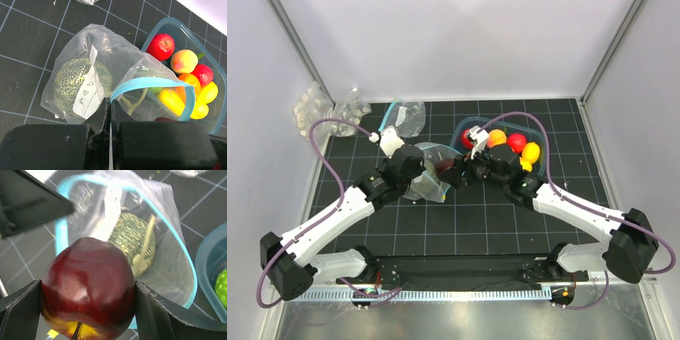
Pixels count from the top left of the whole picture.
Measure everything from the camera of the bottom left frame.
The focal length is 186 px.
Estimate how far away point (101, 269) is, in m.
0.115
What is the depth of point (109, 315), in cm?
10.9
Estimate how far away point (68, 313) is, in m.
0.109
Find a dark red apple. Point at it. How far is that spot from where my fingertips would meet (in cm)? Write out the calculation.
Where the fingertips would meet: at (87, 286), depth ≈ 14.9 cm
Dark red apple: at (88, 274), depth ≈ 11.2 cm
Ahead = object depth − fingertip depth = 11.2 − 14.9 = -3.7 cm
Right of the fingertips ≈ 0.1 cm
Down from the fingertips ≈ -1.2 cm
Distance = √(ahead² + right² + down²) = √((-3.7)² + 0.1² + (-1.2)²) = 3.9 cm
